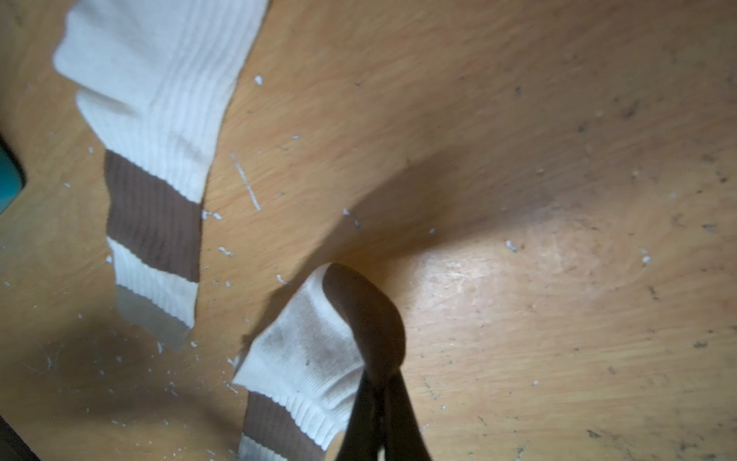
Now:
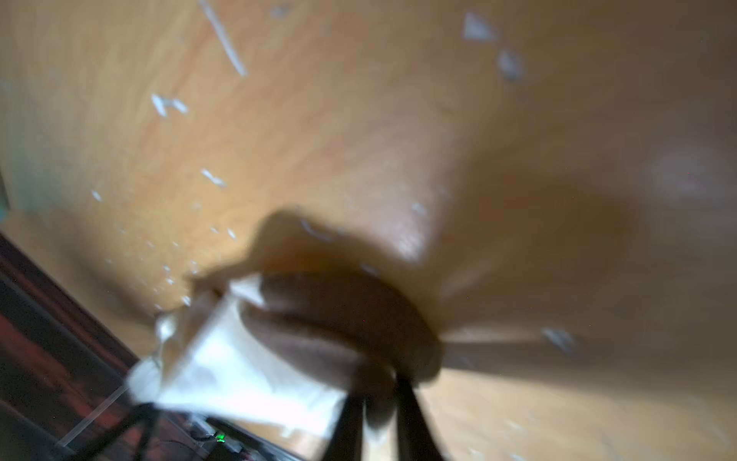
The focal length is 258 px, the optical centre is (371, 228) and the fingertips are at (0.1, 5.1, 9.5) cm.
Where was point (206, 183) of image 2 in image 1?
[220, 255]
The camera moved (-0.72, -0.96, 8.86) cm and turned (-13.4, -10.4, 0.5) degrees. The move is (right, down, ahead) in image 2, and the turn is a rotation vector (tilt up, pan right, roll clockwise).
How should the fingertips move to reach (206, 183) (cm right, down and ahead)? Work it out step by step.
Same point in image 1: (220, 255)
Lens distortion: small
Corrected for the turn = (220, 255) rotated by (13.4, 10.4, -0.5) degrees = (277, 196)
Shift in x = 277 - 206 = 71 px
Pixels from centre = 277 - 371 = -94 px
Depth = (focal length * move right - pixels from centre * move ahead) / shift = (258 * (-0.72) - (-94) * 8.86) / 71 = (-185.76 - (-832.84)) / 71 = 647.08 / 71 = 9.1 cm
Right of the camera = (x - centre x) * depth / focal length = (206 - 371) * 9.1 / 258 = -5.8 cm
Down from the camera = (y - centre y) * depth / focal length = (183 - 228) * 9.1 / 258 = -1.6 cm
Offset = (right, down, depth) - fingertips = (-5.8, -1.6, 9.1) - (0.1, 5.1, 9.5) = (-5.9, -6.7, -0.4) cm
Is that point where the fingertips would close? no
